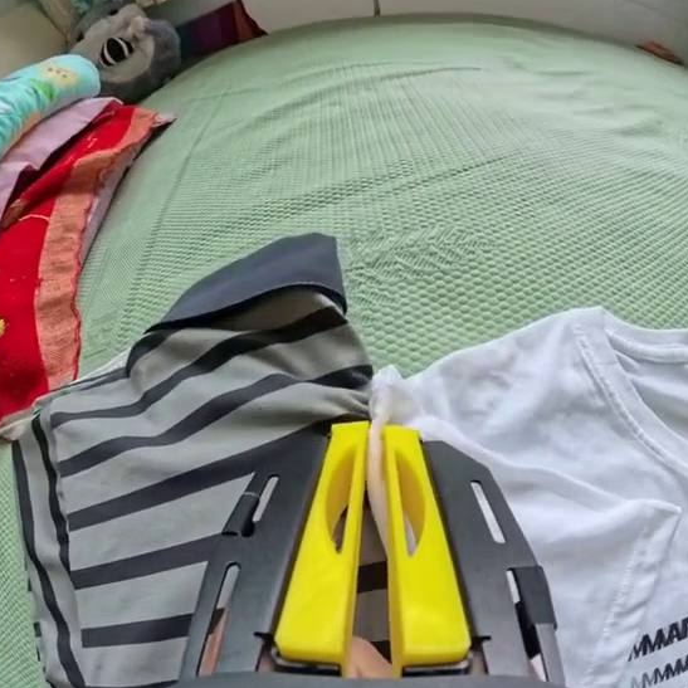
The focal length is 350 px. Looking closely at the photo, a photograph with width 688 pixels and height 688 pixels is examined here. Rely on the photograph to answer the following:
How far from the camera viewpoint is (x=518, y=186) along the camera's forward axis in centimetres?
29.1

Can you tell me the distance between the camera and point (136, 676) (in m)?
0.12

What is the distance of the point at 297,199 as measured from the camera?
0.34 metres

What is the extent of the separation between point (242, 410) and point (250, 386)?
0.044 feet

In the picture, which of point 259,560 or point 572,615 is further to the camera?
point 572,615

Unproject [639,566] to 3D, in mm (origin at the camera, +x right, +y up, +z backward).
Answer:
(171, -114, -127)

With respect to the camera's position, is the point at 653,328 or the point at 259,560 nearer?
the point at 259,560

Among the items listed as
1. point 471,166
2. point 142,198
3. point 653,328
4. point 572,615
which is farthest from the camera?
point 142,198

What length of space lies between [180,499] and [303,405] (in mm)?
83

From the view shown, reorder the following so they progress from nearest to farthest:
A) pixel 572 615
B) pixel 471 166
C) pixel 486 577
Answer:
1. pixel 486 577
2. pixel 572 615
3. pixel 471 166

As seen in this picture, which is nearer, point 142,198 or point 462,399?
point 462,399

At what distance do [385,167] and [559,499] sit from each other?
322 millimetres

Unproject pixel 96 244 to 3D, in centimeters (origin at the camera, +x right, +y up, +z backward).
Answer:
(-33.1, 15.5, -42.0)

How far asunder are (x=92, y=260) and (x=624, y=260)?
56.7 cm

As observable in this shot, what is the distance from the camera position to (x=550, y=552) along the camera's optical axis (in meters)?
0.14

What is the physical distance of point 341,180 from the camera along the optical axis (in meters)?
0.34

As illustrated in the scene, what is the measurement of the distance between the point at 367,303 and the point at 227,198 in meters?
0.24

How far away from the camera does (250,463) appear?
0.16 meters

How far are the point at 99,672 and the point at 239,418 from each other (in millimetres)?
182

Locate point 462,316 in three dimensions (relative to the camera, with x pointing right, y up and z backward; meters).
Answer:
(0.076, 0.020, -0.226)

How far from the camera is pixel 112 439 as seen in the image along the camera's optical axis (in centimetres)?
18.9

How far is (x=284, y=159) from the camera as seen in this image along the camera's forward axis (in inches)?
15.58

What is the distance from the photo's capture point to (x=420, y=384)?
0.620 feet
